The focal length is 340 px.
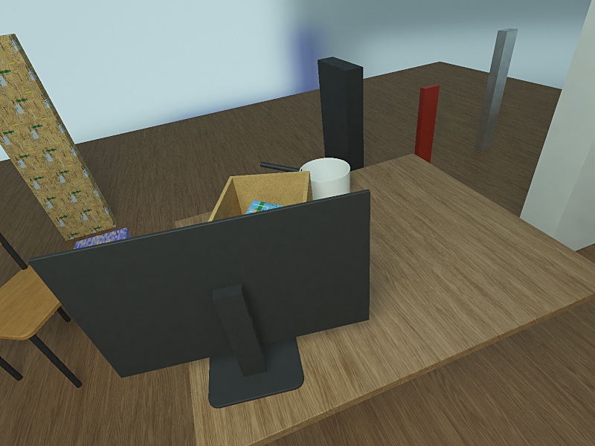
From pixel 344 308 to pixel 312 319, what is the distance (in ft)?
0.25

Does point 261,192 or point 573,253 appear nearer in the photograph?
point 573,253

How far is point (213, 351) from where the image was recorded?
2.474 feet

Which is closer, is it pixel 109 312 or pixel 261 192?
pixel 109 312

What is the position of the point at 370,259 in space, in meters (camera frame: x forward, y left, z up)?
(1.059, -0.230, -0.116)

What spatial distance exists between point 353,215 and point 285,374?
1.381 feet

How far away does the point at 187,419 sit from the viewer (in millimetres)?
1550

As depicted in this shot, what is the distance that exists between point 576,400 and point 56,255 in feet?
6.30

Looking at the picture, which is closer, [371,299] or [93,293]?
[93,293]

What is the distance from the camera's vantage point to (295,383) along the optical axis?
757 mm

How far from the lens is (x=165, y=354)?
0.73 m

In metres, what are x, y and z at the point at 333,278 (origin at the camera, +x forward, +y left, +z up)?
(0.690, -0.074, -0.113)

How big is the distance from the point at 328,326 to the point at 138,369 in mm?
430

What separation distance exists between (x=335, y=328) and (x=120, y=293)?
0.52 m

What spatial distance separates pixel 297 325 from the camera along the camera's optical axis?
2.481 feet

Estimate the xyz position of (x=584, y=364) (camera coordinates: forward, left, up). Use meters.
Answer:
(1.534, -1.306, -0.644)

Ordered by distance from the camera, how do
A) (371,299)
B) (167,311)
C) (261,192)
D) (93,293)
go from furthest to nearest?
(261,192), (371,299), (167,311), (93,293)

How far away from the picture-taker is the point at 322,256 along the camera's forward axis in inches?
25.62

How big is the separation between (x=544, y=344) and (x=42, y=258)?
2.01 metres

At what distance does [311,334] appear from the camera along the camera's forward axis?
86.6 cm

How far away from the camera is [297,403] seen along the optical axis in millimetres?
732

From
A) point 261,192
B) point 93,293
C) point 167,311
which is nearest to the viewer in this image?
point 93,293

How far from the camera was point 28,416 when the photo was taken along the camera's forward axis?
1.65 metres
